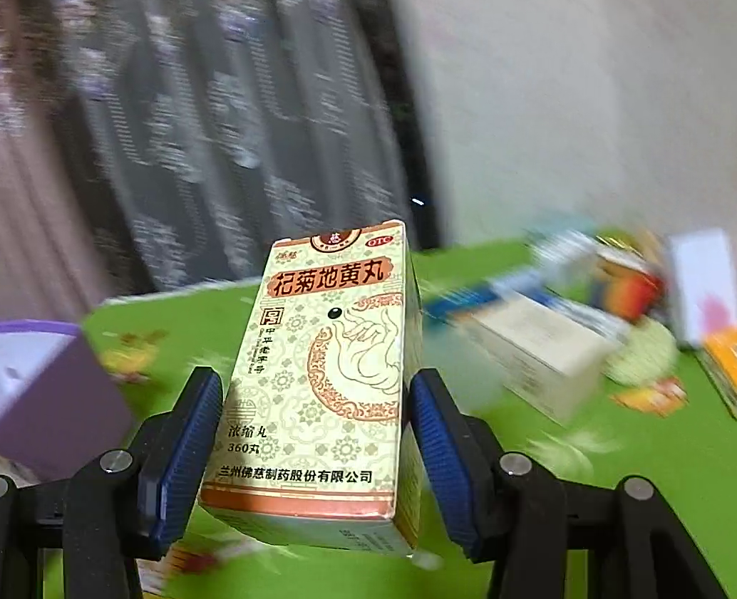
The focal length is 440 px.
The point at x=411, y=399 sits 114 mm from the camera.
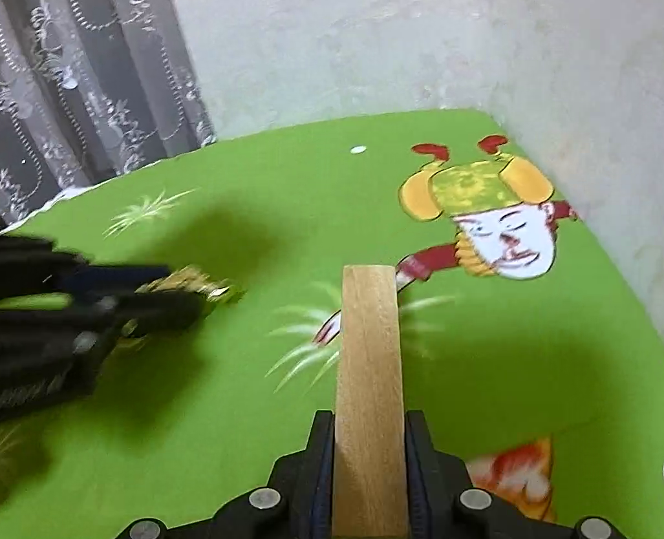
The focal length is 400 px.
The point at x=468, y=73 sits 300 mm from the camera.
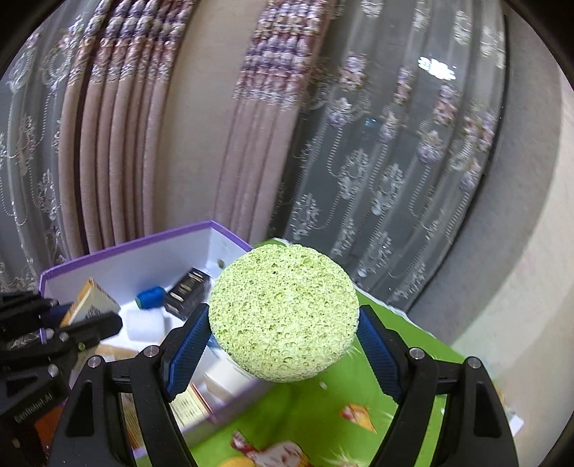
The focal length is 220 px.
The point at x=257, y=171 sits 799 mm from the camera.
